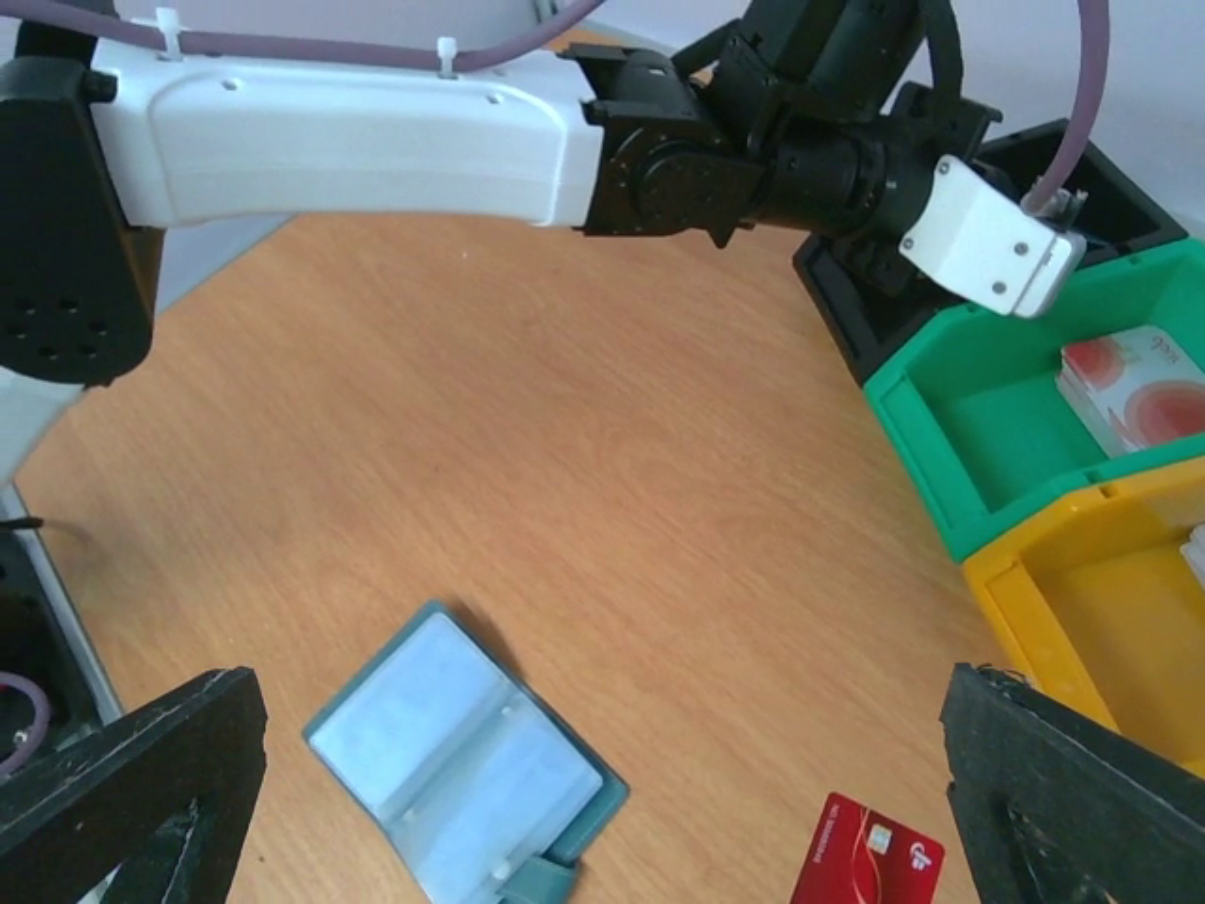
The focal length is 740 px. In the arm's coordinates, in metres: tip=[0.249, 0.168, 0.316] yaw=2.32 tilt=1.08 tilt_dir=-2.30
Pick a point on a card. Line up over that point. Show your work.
Card: at (868, 857)
Where the gripper would land: (724, 897)
Gap right in the image: about 0.067 m
Gap up in the image: about 0.015 m
Image right, in the arm's axes = (cos(yaw), sin(yaw)) = (cos(2.32), sin(2.32)) = (-0.681, 0.732)
Image up, in the arm's axes = (-sin(yaw), cos(yaw)) = (-0.732, -0.681)
Move = gap right * image right + gap up * image up = 0.067 * (-0.681, 0.732) + 0.015 * (-0.732, -0.681) = (-0.057, 0.039) m
Target = tip + move = (0.249, 0.168) + (-0.057, 0.039) = (0.192, 0.207) m
Distance to move = sqrt((-0.057)^2 + 0.039^2) = 0.069 m
Lined up already (within 0.02 m)? 0.069 >= 0.02, so no
